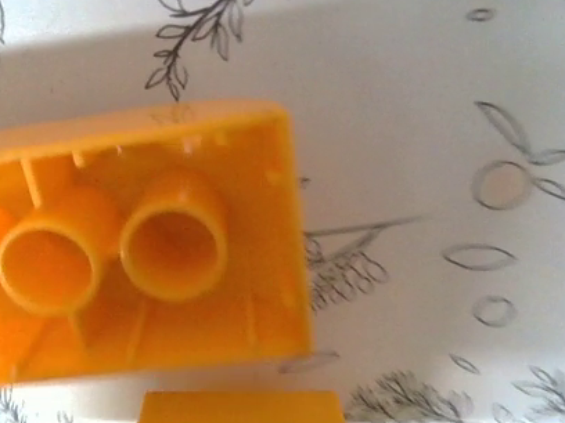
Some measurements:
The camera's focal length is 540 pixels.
Query: Looking at this photo, what's the depth of the spot at pixel (460, 62), in millimetres? Roughly is fine. Number only.
Result: 82
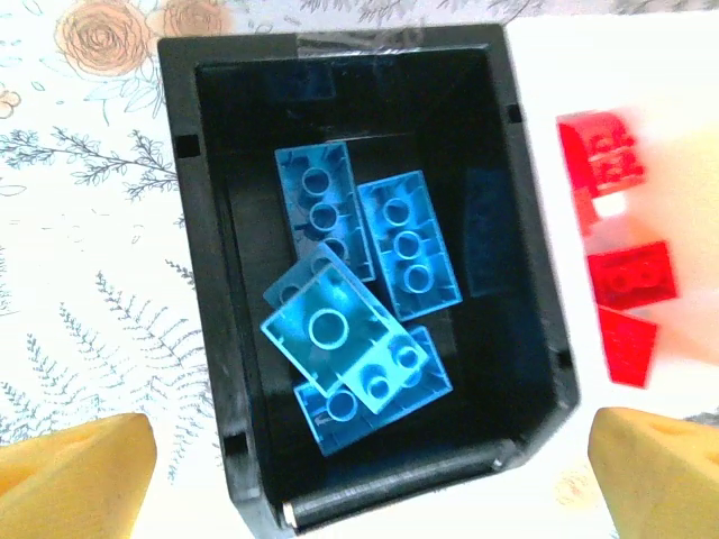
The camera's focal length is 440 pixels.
Query: Looking at this photo, what's the depth of the spot at pixel (427, 66), in millimetres? Roughly is fine. Number only.
Result: 160
